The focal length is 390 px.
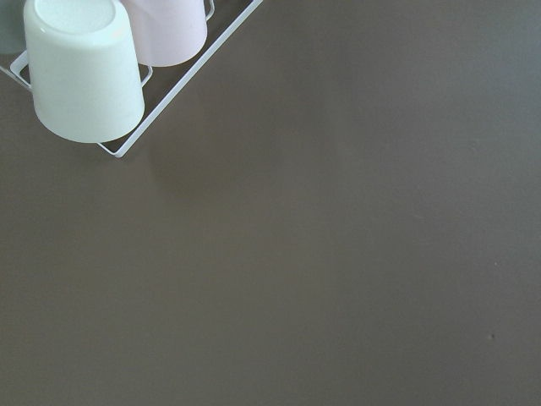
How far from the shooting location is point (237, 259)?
0.375 m

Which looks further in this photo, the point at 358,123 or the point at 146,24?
the point at 358,123

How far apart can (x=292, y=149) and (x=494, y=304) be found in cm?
25.2

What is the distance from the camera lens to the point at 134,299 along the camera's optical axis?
365 mm

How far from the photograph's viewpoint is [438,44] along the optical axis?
16.26 inches

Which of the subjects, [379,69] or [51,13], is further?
[379,69]

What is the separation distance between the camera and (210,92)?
39.0 cm

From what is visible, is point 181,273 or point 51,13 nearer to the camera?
point 51,13

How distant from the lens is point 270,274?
376 mm

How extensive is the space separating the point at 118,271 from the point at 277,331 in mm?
159

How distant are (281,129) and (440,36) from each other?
19.9 centimetres

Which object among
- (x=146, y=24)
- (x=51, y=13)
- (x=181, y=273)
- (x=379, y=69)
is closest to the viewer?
(x=51, y=13)

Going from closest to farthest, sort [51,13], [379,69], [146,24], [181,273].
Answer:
1. [51,13]
2. [146,24]
3. [181,273]
4. [379,69]

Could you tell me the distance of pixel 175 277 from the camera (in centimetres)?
37.0

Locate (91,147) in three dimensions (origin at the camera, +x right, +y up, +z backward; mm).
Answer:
(-171, 55, -376)

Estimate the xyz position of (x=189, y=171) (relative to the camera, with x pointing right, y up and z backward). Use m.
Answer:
(-0.079, 0.033, -0.381)

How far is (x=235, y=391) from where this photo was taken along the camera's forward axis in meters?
0.363

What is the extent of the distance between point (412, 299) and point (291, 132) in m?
0.203

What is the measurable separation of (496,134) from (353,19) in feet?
0.625

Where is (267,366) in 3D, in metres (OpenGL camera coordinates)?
(-0.003, -0.151, -0.367)

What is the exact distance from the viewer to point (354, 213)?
1.274 ft

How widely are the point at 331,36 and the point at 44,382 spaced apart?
43.0cm

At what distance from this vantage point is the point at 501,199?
401 mm
